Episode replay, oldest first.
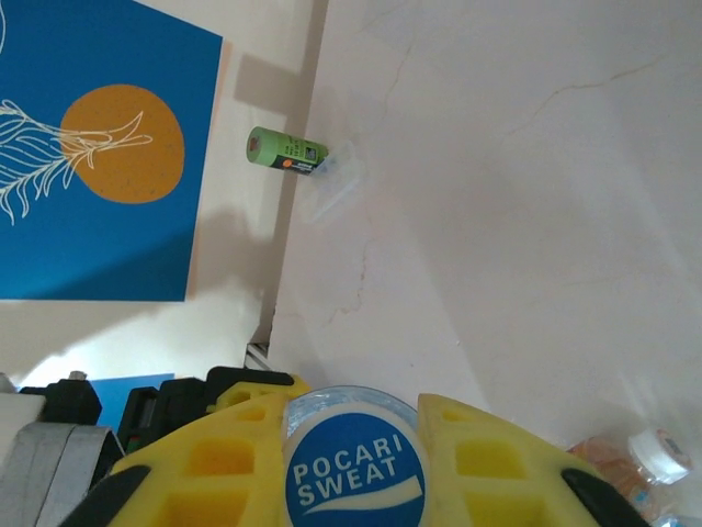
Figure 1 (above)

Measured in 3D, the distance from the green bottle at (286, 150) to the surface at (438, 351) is 0.33 m.
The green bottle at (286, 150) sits 0.58 m from the camera.
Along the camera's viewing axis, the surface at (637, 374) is 0.31 m out.
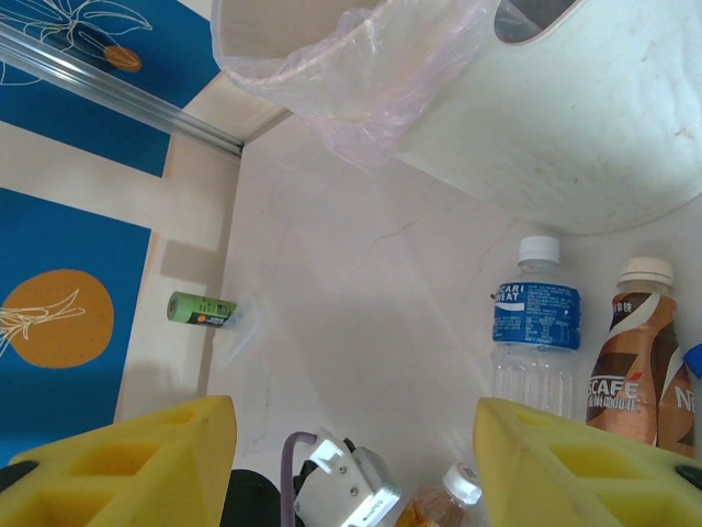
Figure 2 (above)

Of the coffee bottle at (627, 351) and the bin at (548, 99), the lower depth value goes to the bin.
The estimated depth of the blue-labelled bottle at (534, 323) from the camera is 0.32 m.
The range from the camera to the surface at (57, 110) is 0.74 m.
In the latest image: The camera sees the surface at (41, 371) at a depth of 0.67 m.
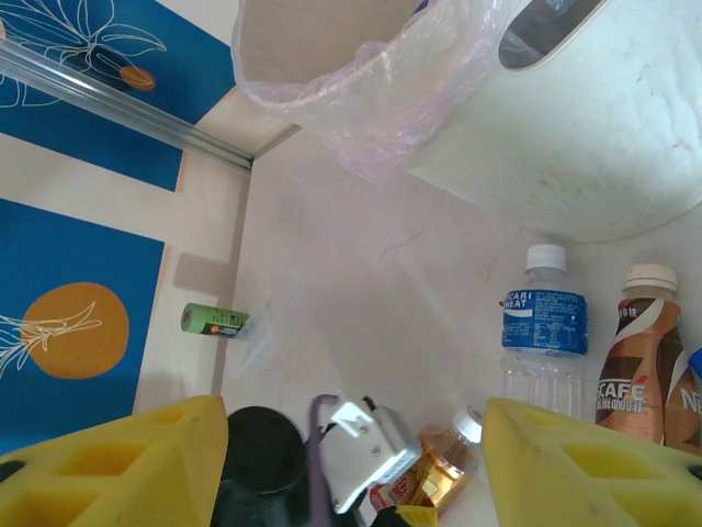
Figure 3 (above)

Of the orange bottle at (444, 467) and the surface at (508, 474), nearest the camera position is the surface at (508, 474).
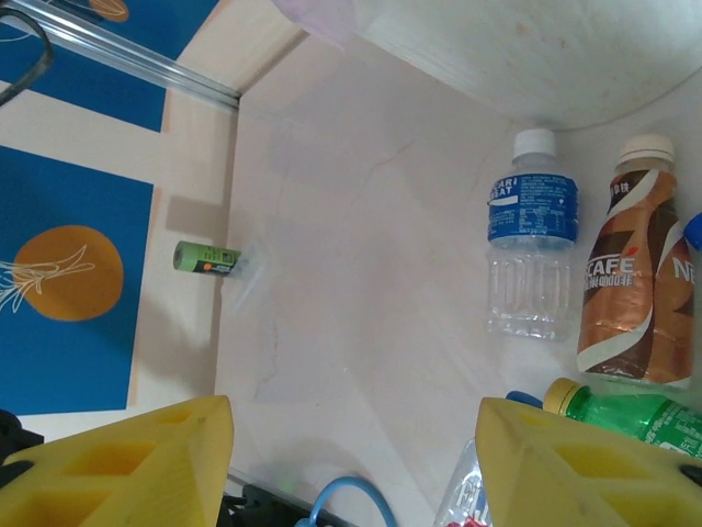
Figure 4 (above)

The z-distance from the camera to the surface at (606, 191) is 0.32 m.
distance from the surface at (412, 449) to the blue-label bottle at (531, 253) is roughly 0.23 m
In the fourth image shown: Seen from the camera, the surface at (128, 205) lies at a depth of 0.79 m.
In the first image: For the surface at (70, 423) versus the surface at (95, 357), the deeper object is the surface at (95, 357).
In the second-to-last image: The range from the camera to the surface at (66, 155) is 0.75 m.
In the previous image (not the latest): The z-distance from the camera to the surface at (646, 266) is 0.31 m.
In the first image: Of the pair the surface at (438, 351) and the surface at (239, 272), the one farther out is the surface at (239, 272).
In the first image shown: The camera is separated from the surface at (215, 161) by 0.68 m.
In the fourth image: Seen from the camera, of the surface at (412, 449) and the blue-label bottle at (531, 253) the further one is the surface at (412, 449).
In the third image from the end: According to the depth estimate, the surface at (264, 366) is 0.66 m from the camera.
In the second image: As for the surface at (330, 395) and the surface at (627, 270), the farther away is the surface at (330, 395).
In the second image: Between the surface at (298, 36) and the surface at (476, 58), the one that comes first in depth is the surface at (476, 58).
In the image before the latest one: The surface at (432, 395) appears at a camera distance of 0.46 m.
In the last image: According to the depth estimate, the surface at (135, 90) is 0.83 m from the camera.
